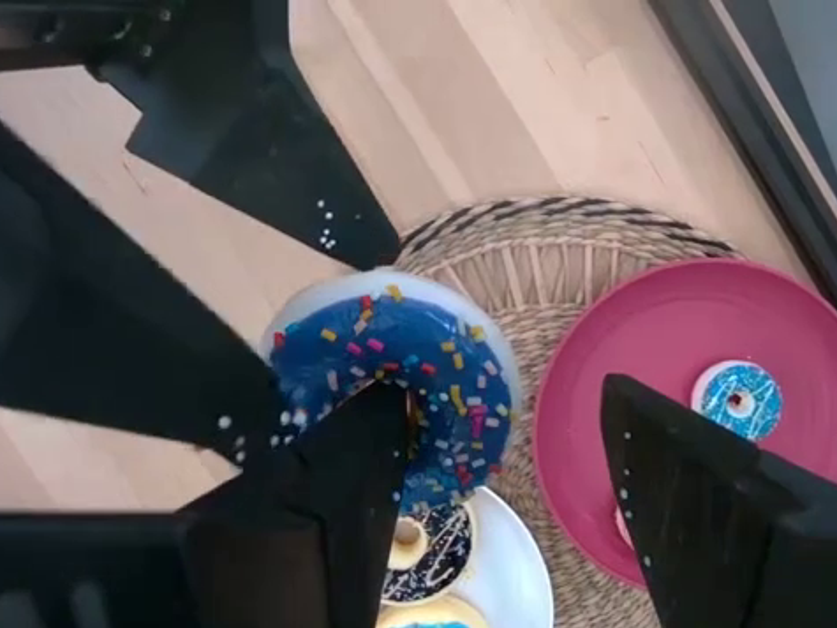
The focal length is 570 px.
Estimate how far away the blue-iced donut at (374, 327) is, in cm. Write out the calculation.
Real span ≈ 4.5 cm
Opposite edges: (275, 321), (504, 442)
Span in the image = sqrt((504 - 275)^2 + (442 - 321)^2) = 259 px
Depth = focal length * real span / span in the image = 570 * 4.5 / 259 = 9.9 cm
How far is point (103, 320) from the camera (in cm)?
6.8
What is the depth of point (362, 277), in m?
0.092
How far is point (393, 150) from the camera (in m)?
0.342
